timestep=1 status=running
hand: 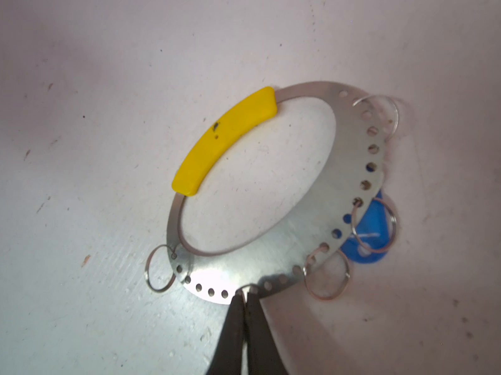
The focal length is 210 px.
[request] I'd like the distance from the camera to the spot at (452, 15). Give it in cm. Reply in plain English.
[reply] The depth of the spot at (452, 15) is 11.2 cm.
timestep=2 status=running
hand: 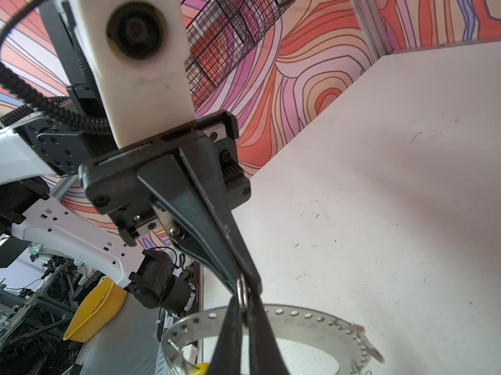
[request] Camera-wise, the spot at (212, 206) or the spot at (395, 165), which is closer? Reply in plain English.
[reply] Looking at the spot at (212, 206) and the spot at (395, 165), what sits nearer the lens is the spot at (212, 206).
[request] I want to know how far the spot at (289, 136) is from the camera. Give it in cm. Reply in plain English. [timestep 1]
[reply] Along the camera's viewing axis, the spot at (289, 136) is 12.2 cm out.
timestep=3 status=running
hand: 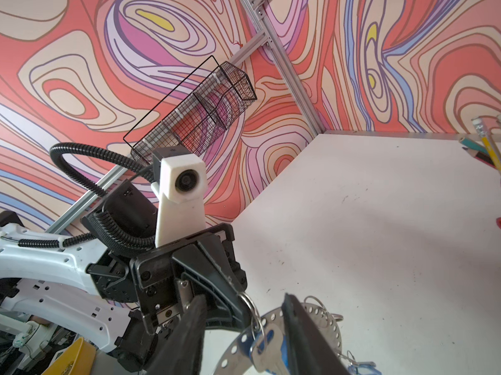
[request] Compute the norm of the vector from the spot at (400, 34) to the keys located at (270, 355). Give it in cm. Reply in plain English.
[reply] The 3D distance between the spot at (400, 34) and the keys located at (270, 355) comes to 56.5 cm.
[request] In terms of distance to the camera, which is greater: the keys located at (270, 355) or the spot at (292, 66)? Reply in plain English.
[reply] Of the keys located at (270, 355) and the spot at (292, 66), the more distant from the viewpoint is the spot at (292, 66).
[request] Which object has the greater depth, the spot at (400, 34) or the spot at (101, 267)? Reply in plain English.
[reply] As for the spot at (400, 34) and the spot at (101, 267), the farther away is the spot at (400, 34).
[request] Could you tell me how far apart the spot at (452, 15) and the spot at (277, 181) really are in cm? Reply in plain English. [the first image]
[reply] The Euclidean distance from the spot at (452, 15) to the spot at (277, 181) measures 11.9 cm.
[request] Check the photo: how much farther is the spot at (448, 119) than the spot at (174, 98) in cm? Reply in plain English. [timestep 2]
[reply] The depth of the spot at (448, 119) exceeds that of the spot at (174, 98) by 22.7 cm.
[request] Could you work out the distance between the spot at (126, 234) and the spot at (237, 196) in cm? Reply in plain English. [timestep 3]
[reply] Taking depth into account, the spot at (126, 234) and the spot at (237, 196) are 57.9 cm apart.
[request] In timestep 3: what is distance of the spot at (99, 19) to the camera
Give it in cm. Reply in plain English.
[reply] Along the camera's viewing axis, the spot at (99, 19) is 53.5 cm out.
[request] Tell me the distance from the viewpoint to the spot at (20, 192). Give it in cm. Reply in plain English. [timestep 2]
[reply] Along the camera's viewing axis, the spot at (20, 192) is 31.4 cm out.
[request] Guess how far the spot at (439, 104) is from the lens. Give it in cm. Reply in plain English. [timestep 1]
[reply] The range from the camera to the spot at (439, 104) is 10.6 cm.
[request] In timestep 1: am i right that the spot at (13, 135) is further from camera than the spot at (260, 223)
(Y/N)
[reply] Y.
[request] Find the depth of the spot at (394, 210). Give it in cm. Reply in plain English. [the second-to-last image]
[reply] The spot at (394, 210) sits 30.6 cm from the camera.
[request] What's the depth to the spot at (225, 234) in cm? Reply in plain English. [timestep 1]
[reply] Along the camera's viewing axis, the spot at (225, 234) is 12.1 cm out.
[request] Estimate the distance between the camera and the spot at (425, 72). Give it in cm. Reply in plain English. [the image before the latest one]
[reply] The depth at the spot at (425, 72) is 44.8 cm.
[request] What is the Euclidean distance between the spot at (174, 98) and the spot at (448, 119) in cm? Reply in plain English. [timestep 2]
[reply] The spot at (174, 98) and the spot at (448, 119) sit about 42.3 cm from each other.
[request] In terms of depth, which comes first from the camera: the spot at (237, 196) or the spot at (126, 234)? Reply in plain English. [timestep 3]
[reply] Looking at the spot at (237, 196) and the spot at (126, 234), what sits nearer the lens is the spot at (126, 234).
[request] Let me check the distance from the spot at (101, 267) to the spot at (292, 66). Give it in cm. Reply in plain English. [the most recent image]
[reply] The straight-line distance between the spot at (101, 267) and the spot at (292, 66) is 75.8 cm.
